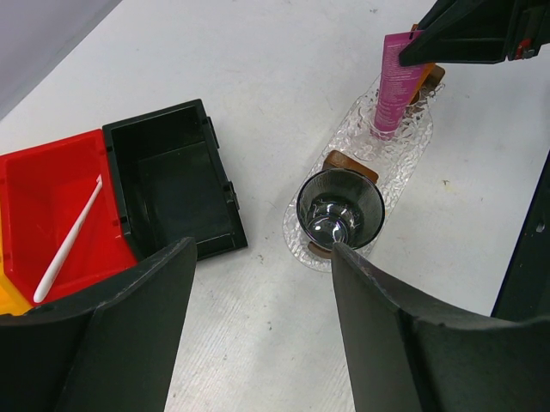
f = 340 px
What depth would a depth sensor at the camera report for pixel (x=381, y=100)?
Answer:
about 35.6 cm
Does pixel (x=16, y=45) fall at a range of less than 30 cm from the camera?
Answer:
no
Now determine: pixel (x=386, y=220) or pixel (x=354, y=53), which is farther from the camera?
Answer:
pixel (x=354, y=53)
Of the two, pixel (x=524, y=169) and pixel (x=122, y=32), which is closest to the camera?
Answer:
pixel (x=524, y=169)
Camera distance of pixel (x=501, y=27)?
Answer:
about 25.4 cm
